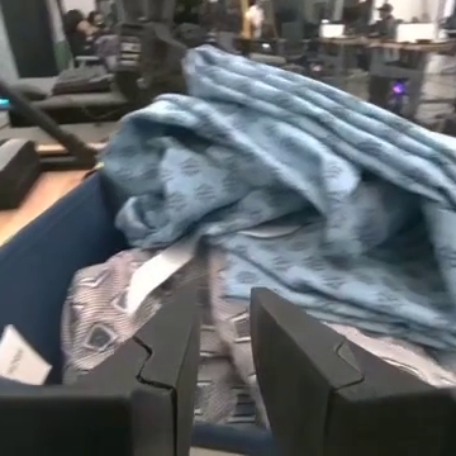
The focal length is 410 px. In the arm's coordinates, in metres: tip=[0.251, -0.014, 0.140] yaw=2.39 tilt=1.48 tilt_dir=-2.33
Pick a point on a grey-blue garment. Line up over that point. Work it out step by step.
Grey-blue garment: at (112, 322)
Where the gripper would land: below the picture
Error right in the picture ≈ -0.056 m
Error up in the picture ≈ 0.092 m
Picture right, in the arm's axes = (cos(yaw), sin(yaw)) = (cos(2.39), sin(2.39)) = (-0.731, 0.683)
Picture up, in the arm's axes = (-sin(yaw), cos(yaw)) = (-0.683, -0.731)
Move = error right * picture right + error up * picture up = -0.056 * (-0.731, 0.683) + 0.092 * (-0.683, -0.731) = (-0.022, -0.105) m
Target = tip + move = (0.251, -0.014) + (-0.022, -0.105) = (0.229, -0.119) m
Distance to move = sqrt((-0.022)^2 + (-0.105)^2) = 0.107 m
Already lined up (within 0.02 m)? 0.107 >= 0.02, so no
